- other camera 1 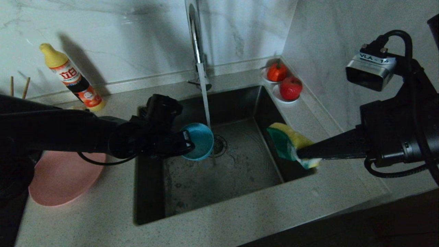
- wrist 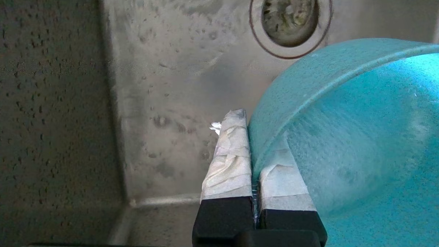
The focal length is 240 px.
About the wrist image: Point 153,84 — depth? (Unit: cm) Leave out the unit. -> 31.5
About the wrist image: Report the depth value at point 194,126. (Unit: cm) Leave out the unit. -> 33.8
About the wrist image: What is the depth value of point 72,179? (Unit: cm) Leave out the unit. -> 20.0
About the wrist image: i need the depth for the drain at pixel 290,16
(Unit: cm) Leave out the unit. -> 32.7
